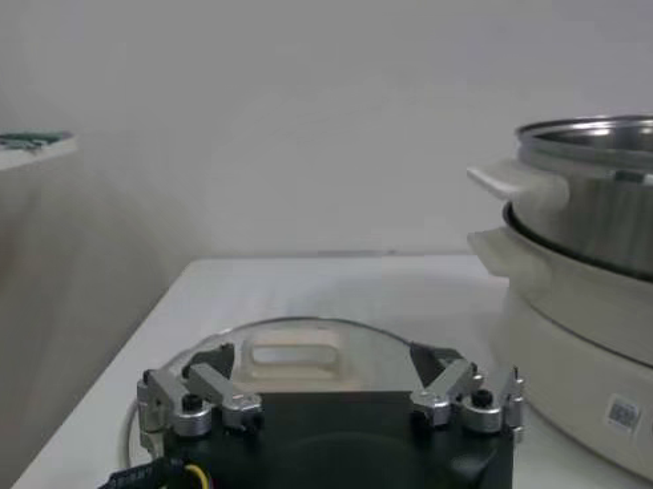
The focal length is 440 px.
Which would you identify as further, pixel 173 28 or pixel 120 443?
pixel 173 28

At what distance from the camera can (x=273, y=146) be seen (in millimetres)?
658

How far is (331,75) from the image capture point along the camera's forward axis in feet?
2.044

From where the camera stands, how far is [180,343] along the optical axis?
1.551 feet

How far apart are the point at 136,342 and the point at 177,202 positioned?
277 millimetres

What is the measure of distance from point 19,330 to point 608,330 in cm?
90.2

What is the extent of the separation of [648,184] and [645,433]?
15.5 centimetres

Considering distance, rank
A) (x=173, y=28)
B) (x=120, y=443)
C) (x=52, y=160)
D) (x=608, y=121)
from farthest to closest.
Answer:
(x=52, y=160), (x=173, y=28), (x=608, y=121), (x=120, y=443)

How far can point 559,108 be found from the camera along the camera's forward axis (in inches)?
24.88

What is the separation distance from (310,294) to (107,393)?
272mm

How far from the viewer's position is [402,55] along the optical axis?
0.613 m

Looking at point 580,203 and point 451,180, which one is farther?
point 451,180

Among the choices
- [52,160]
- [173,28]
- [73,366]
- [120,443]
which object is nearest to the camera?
[120,443]

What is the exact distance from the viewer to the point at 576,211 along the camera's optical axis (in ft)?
0.952

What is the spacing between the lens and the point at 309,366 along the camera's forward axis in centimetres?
36.4

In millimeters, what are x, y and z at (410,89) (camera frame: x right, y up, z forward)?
(117, 219, 627)

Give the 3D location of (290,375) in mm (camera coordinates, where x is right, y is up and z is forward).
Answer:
(-31, -110, 365)

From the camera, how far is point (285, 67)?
62.1 cm

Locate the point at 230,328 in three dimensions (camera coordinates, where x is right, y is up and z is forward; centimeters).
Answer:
(-11.2, -9.8, 50.2)

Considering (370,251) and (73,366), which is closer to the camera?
(370,251)

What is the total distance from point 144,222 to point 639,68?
0.753m

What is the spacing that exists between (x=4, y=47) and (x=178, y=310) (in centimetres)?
48.1

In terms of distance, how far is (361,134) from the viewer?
65.0 centimetres
